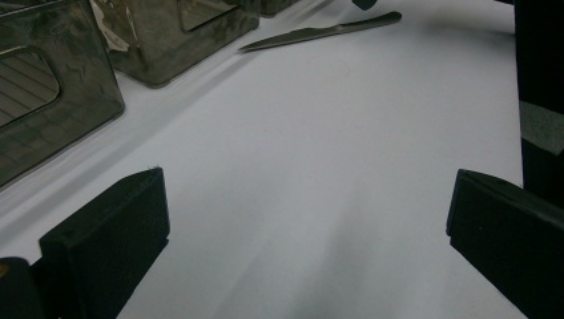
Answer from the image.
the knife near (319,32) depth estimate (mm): 308
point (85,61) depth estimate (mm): 162
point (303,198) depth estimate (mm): 172
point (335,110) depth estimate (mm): 230
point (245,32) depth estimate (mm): 290
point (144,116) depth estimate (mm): 204
